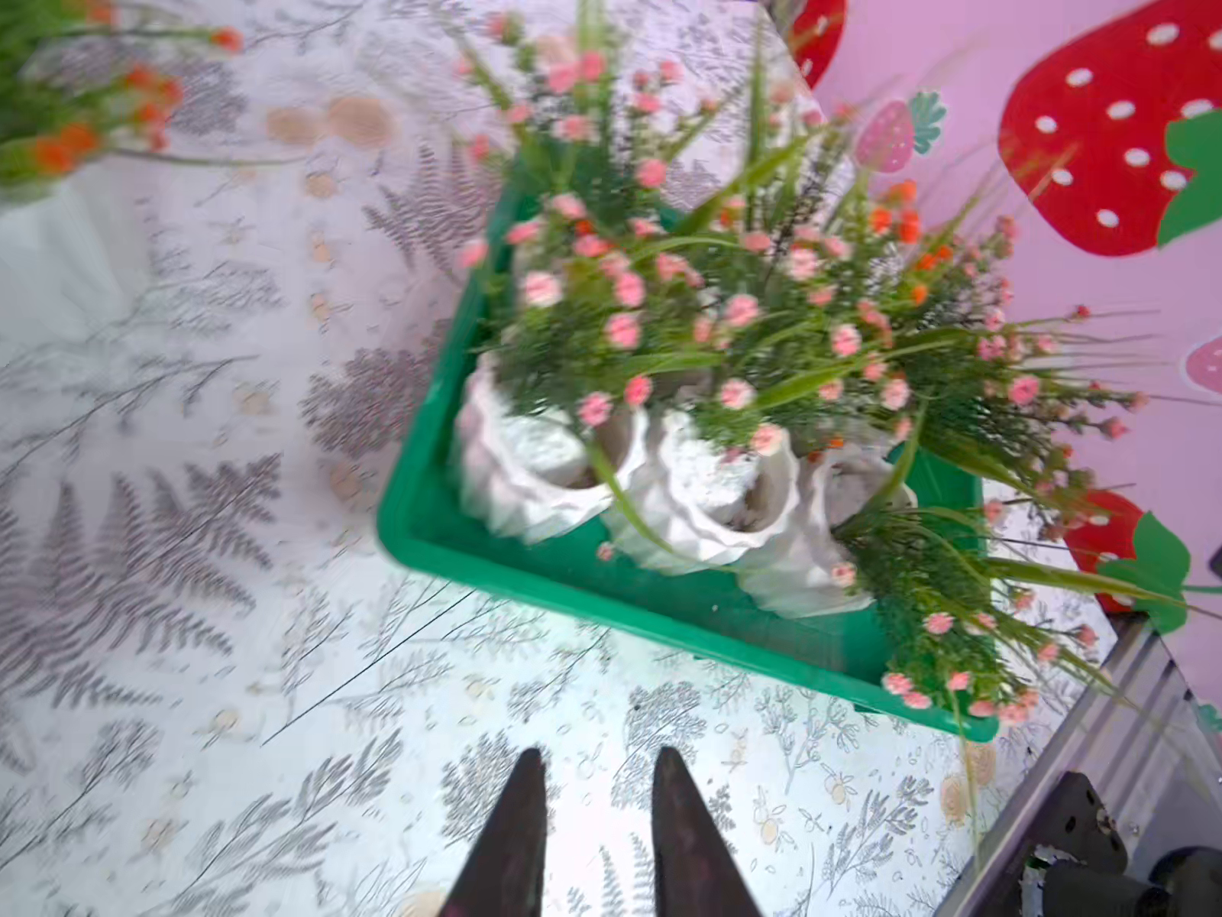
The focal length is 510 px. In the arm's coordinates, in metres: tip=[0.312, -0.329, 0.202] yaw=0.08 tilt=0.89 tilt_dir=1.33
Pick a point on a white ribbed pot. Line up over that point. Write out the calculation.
White ribbed pot: pixel (528, 507)
Spot straight below the gripper: (474, 712)
Error right in the image ≈ 0.008 m
Error up in the image ≈ 0.082 m
Image right, in the arm's axes = (cos(yaw), sin(yaw)) = (cos(0.08), sin(0.08)) = (0.997, 0.080)
Image up, in the arm's axes = (-sin(yaw), cos(yaw)) = (-0.080, 0.997)
Move = error right × image right + error up × image up = 0.008 × (0.997, 0.080) + 0.082 × (-0.080, 0.997) = (0.001, 0.082) m
Goal = tip + move = (0.312, -0.329) + (0.001, 0.082) = (0.313, -0.247) m
Distance to move = √(0.001² + 0.082²) = 0.082 m
Already lined up (within 0.02 m)? 0.082 ≥ 0.02, so no
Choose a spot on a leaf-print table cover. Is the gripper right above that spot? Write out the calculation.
Leaf-print table cover: pixel (208, 717)
Spot straight below the gripper: (474, 712)
Error right in the image ≈ -0.112 m
Error up in the image ≈ 0.000 m
Image right, in the arm's axes = (cos(yaw), sin(yaw)) = (cos(0.08), sin(0.08)) = (0.997, 0.080)
Image up, in the arm's axes = (-sin(yaw), cos(yaw)) = (-0.080, 0.997)
Move = error right × image right + error up × image up = -0.112 × (0.997, 0.080) + 0.000 × (-0.080, 0.997) = (-0.112, -0.009) m
Goal = tip + move = (0.312, -0.329) + (-0.112, -0.009) = (0.200, -0.338) m
Distance to move = √((-0.112)² + (-0.009)²) = 0.112 m
Lined up (within 0.02 m)? 0.112 ≥ 0.02, so no
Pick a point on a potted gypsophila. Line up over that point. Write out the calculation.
Potted gypsophila: pixel (20, 246)
Spot straight below the gripper: (474, 712)
Error right in the image ≈ -0.193 m
Error up in the image ≈ 0.160 m
Image right, in the arm's axes = (cos(yaw), sin(yaw)) = (cos(0.08), sin(0.08)) = (0.997, 0.080)
Image up, in the arm's axes = (-sin(yaw), cos(yaw)) = (-0.080, 0.997)
Move = error right × image right + error up × image up = -0.193 × (0.997, 0.080) + 0.160 × (-0.080, 0.997) = (-0.205, 0.144) m
Goal = tip + move = (0.312, -0.329) + (-0.205, 0.144) = (0.107, -0.185) m
Distance to move = √((-0.205)² + 0.144²) = 0.251 m
Already lined up (within 0.02 m)? 0.251 ≥ 0.02, so no
